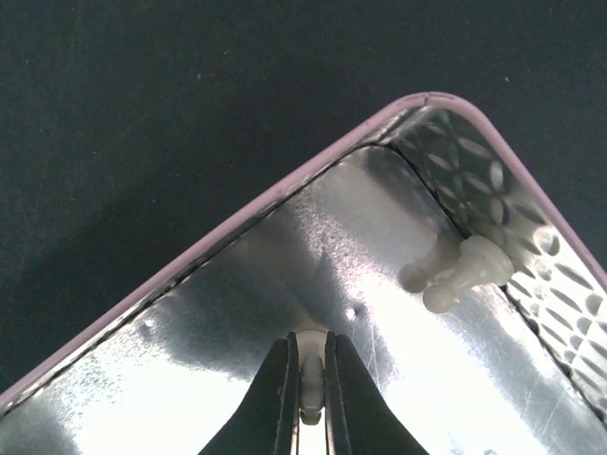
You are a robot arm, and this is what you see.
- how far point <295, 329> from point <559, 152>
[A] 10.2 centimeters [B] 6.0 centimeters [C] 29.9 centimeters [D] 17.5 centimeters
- [A]
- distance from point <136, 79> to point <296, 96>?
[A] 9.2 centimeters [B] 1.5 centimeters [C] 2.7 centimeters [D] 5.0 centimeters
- [D]
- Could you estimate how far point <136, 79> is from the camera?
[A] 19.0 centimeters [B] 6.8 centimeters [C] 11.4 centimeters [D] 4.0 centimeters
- [C]
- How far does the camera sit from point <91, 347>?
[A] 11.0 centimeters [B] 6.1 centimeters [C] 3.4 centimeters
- [A]
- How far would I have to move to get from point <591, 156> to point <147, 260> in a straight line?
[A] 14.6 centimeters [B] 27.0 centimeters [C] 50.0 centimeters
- [A]
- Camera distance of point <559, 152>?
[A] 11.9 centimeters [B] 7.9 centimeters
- [A]
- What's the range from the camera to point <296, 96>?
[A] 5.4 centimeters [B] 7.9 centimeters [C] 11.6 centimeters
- [C]
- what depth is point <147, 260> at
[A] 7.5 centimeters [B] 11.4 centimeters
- [B]
